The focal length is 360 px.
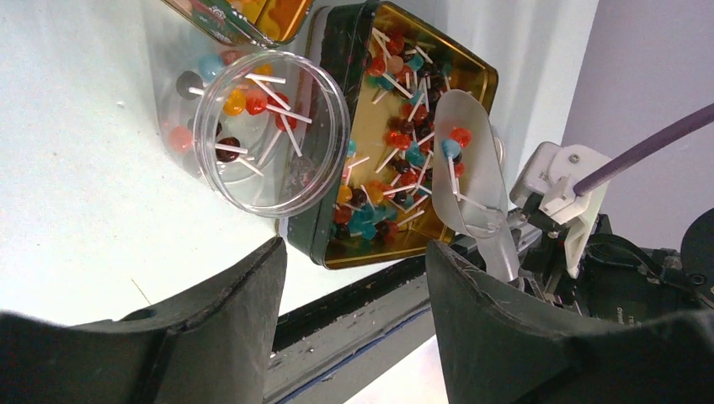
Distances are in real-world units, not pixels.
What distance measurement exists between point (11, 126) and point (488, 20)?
397mm

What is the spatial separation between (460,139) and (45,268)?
9.88 inches

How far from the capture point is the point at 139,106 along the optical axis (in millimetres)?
185

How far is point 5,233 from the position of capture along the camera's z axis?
0.536 feet

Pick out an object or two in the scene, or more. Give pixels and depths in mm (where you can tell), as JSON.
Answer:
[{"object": "clear round jar", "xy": [269, 130]}, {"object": "candies", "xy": [396, 135], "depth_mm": 323}, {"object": "scoop", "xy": [468, 168], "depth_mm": 265}]

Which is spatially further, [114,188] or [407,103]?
[407,103]

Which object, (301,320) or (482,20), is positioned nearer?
(301,320)

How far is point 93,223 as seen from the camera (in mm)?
186

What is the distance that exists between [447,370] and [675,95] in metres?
0.726

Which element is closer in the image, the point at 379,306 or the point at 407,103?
the point at 407,103

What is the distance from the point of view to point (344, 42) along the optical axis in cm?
21.9

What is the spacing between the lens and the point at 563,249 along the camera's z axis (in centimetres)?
24.0

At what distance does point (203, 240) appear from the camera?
232 millimetres

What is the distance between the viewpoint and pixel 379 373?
43.6 cm

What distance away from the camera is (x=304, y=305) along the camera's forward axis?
31.9 cm

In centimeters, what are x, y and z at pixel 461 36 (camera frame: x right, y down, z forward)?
(10.1, -16.5, 35.6)

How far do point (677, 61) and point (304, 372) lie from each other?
73.0cm

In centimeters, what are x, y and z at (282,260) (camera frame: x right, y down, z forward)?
(-3.0, 2.2, 14.1)
